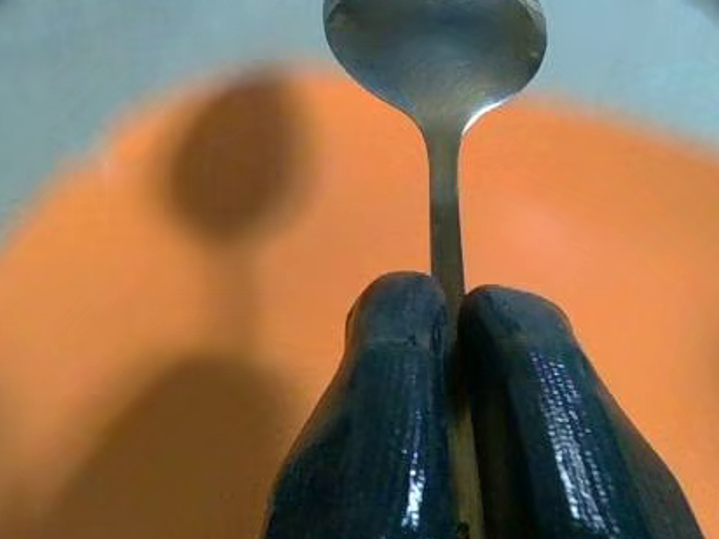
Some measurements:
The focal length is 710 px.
What is the depth value of the spot at (x=468, y=93)?
[A] 266 mm
[B] 64 mm
[C] 131 mm
[D] 544 mm

C

In the actual world, the spot at (x=545, y=424) is how far from the spot at (x=445, y=98)?
[A] 53 mm
[B] 80 mm
[C] 23 mm
[D] 35 mm

B

Tell me how far into the scene the spot at (x=545, y=424) sits, measured from the camera.
[A] 34 mm
[B] 66 mm
[C] 127 mm

B

What depth would a depth sensor at the camera report for the spot at (x=583, y=58)?
[A] 257 mm
[B] 498 mm

A

Depth estimate for the spot at (x=93, y=192), please.
[A] 386 mm
[B] 197 mm
[C] 757 mm
[D] 1483 mm

B

i need the depth for the spot at (x=20, y=157)
[A] 142 mm
[B] 88 mm
[C] 373 mm
[D] 230 mm

D

Guess how far the spot at (x=445, y=98) is from the lens.
[A] 131 mm
[B] 394 mm
[C] 227 mm

A

What distance separates the spot at (x=20, y=157) from the spot at (x=583, y=58)?
[A] 199 mm
[B] 99 mm
[C] 50 mm

A

